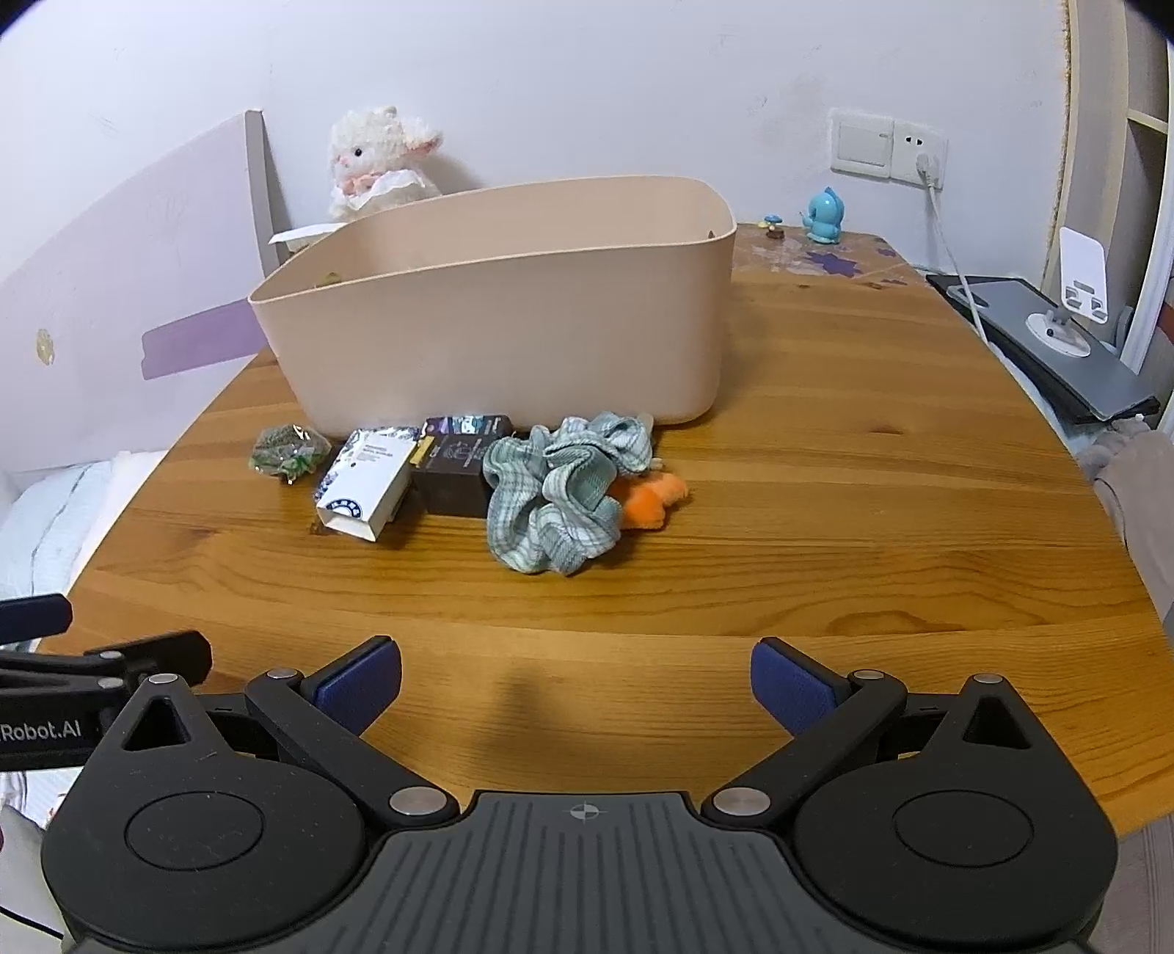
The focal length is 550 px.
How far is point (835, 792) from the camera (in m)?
0.06
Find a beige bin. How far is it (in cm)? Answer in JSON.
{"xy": [540, 303], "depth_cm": 25.1}
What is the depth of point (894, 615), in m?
0.21
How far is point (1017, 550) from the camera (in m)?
0.23
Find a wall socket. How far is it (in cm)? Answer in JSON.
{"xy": [910, 140], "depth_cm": 49.4}
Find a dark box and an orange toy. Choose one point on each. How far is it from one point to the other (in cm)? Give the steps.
Dark box: at (450, 481), depth ≈ 26.8 cm
Orange toy: at (646, 494), depth ≈ 25.4 cm
Difference in the image plane ≈ 9.6 cm
Depth difference = 26.8 − 25.4 = 1.4 cm
Distance = √(difference in the image plane² + depth difference²) = √(9.6² + 1.4²) = 9.7 cm
